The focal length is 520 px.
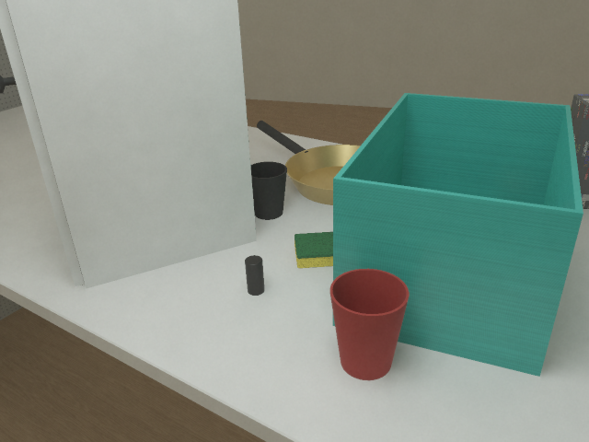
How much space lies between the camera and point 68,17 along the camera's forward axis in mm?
643

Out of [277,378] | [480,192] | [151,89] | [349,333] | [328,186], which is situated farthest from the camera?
[328,186]

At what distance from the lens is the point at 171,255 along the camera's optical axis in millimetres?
852

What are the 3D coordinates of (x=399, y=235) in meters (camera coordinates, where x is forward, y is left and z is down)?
(0.607, -0.122, 0.017)

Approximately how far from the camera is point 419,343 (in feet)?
2.19

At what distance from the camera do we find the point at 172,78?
28.83 inches

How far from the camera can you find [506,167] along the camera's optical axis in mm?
895

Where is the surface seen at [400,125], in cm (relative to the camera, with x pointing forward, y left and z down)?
(89.1, -18.1, -16.2)

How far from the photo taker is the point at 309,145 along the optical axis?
4.324 feet

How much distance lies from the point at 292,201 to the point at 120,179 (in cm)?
38.1

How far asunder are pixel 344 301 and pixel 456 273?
0.446 feet

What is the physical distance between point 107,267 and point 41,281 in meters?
0.12

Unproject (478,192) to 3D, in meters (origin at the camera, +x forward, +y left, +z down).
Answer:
(0.936, -0.329, -0.050)

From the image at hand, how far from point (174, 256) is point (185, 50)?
325 mm

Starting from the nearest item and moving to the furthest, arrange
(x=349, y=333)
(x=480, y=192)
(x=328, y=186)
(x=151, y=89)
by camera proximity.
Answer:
(x=349, y=333) < (x=151, y=89) < (x=480, y=192) < (x=328, y=186)

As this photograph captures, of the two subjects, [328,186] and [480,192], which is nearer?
[480,192]

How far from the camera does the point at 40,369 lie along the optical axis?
1622mm

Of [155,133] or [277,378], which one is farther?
[155,133]

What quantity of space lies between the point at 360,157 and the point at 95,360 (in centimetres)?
131.4

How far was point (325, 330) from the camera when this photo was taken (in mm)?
706

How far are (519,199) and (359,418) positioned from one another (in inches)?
20.85

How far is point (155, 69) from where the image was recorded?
2.350 ft

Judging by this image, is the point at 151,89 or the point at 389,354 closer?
the point at 389,354
